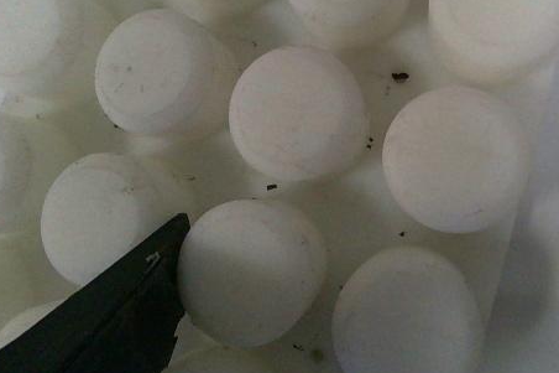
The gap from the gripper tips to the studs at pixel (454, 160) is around 0.9 inches.
